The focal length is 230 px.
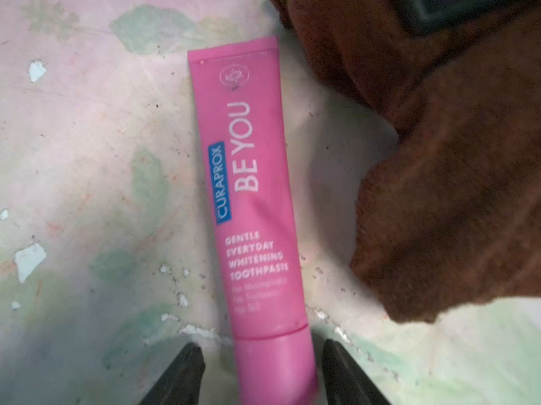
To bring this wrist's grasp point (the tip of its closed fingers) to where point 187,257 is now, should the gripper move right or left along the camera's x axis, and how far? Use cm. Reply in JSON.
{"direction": "left", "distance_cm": 3.4}

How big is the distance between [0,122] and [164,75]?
84mm

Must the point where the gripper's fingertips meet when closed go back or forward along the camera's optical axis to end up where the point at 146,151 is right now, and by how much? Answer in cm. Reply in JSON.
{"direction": "forward", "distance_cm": 1.8}

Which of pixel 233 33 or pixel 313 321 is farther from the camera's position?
pixel 233 33

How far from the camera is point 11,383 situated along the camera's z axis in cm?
8.7

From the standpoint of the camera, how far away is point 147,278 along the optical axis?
9.7 cm

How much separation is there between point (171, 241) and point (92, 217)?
3.9 cm

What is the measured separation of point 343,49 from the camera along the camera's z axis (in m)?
0.085

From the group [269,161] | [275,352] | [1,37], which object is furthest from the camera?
[1,37]

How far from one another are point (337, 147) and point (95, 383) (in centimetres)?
14.4

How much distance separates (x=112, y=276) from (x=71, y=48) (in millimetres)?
115

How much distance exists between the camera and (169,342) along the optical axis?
92 mm

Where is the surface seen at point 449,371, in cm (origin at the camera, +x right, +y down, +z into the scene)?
(7.6, 6.7, 9.5)

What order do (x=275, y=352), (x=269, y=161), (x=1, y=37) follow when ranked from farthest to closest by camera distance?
1. (x=1, y=37)
2. (x=269, y=161)
3. (x=275, y=352)

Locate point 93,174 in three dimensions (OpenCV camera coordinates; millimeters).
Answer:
(-85, -12, 107)

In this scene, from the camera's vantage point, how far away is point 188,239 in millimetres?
102

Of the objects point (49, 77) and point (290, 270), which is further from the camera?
point (49, 77)

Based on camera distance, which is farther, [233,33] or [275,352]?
[233,33]

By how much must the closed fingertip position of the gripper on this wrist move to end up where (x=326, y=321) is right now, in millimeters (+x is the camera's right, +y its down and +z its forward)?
(27, -7, 4)

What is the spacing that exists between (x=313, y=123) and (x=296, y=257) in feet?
0.209

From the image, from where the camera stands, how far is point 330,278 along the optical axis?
0.330 feet

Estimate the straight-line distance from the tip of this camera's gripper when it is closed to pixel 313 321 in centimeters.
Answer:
2.3

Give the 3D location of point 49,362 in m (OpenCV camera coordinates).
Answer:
(-0.094, 0.063, 0.089)

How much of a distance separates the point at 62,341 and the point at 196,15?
0.162 m

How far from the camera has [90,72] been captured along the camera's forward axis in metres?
0.118

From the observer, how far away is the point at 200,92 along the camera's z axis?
10.7 centimetres

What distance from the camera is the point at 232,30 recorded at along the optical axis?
126 mm
